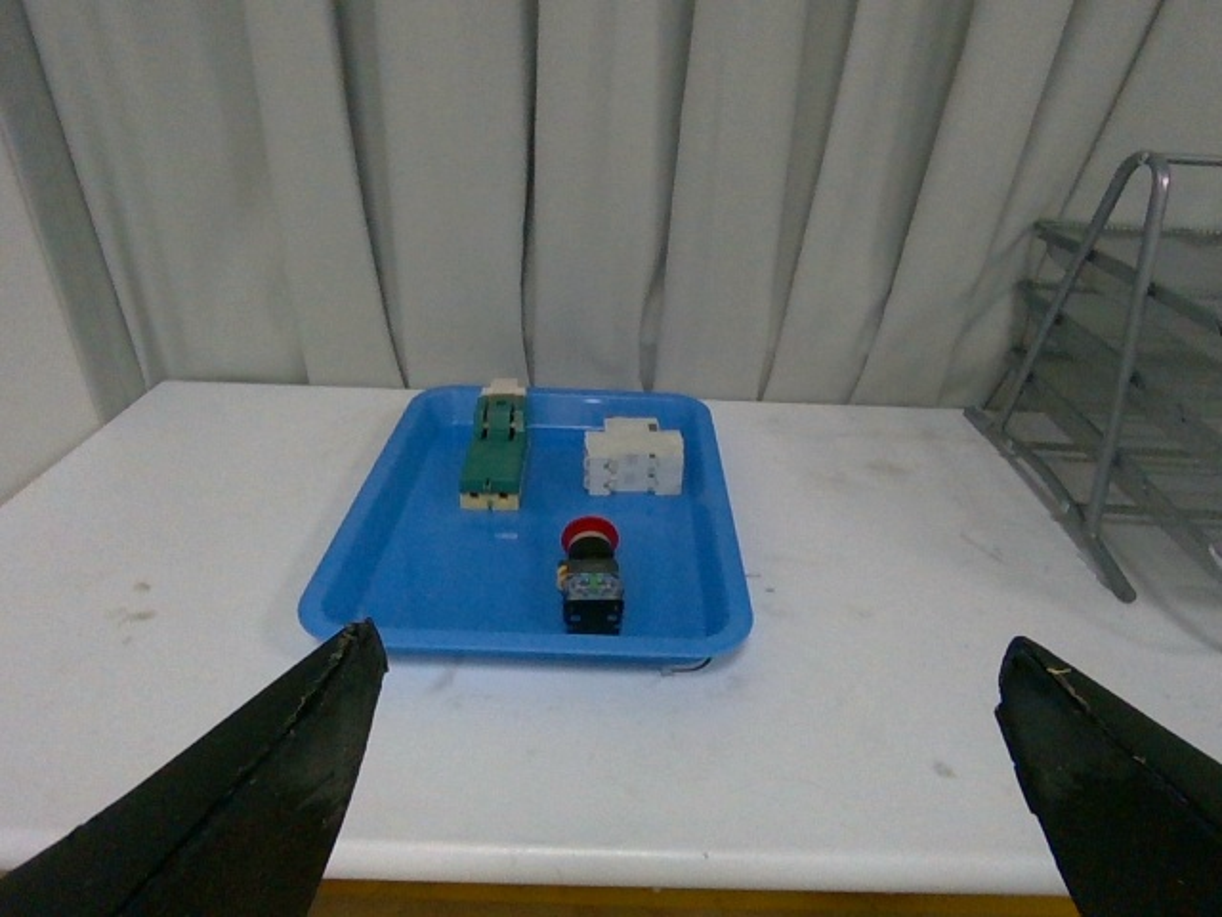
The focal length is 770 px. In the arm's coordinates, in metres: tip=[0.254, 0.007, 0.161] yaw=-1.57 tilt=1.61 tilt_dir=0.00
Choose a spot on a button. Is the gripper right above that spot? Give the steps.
Button: at (589, 575)
Where the gripper would land: below the picture
Error right in the picture: about -0.012 m
Error up in the picture: about 0.299 m
Picture right, in the arm's axes = (cos(yaw), sin(yaw)) = (cos(-1.57), sin(-1.57)) = (0.001, -1.000)
Picture up, in the arm's axes = (-sin(yaw), cos(yaw)) = (1.000, 0.001)
Move = error right * picture right + error up * picture up = -0.012 * (0.001, -1.000) + 0.299 * (1.000, 0.001) = (0.299, 0.012) m
New position = tip + move = (0.254, 0.007) + (0.299, 0.012) = (0.553, 0.019) m
Distance to move = sqrt(0.299^2 + 0.012^2) = 0.299 m
Lined up (within 0.02 m)? 0.299 >= 0.02, so no
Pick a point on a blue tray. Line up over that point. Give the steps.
Blue tray: at (442, 575)
Where the gripper would land: below the picture
Error right in the picture: about -0.110 m
Error up in the picture: about 0.336 m
Picture right, in the arm's axes = (cos(yaw), sin(yaw)) = (cos(-1.57), sin(-1.57)) = (0.001, -1.000)
Picture up, in the arm's axes = (-sin(yaw), cos(yaw)) = (1.000, 0.001)
Move = error right * picture right + error up * picture up = -0.110 * (0.001, -1.000) + 0.336 * (1.000, 0.001) = (0.336, 0.110) m
New position = tip + move = (0.254, 0.007) + (0.336, 0.110) = (0.590, 0.117) m
Distance to move = sqrt(0.336^2 + 0.110^2) = 0.354 m
Lined up before the move (within 0.02 m)? 0.354 >= 0.02, so no
